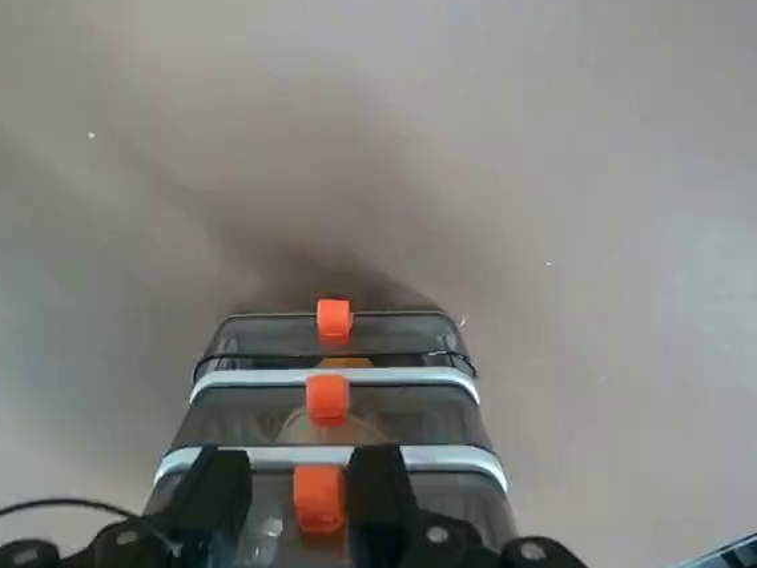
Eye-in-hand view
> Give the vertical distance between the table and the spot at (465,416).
Approximately 7.5 cm
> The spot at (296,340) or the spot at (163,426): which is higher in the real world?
The spot at (296,340)
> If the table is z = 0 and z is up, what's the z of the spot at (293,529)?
Approximately 13.1 cm
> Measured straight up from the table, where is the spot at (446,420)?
Approximately 7.8 cm
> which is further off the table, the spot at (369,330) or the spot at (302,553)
The spot at (302,553)
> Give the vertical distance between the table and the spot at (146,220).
Approximately 0.0 cm
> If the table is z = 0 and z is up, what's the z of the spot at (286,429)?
Approximately 8.5 cm
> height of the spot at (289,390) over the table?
Approximately 6.1 cm
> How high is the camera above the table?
Approximately 24.0 cm
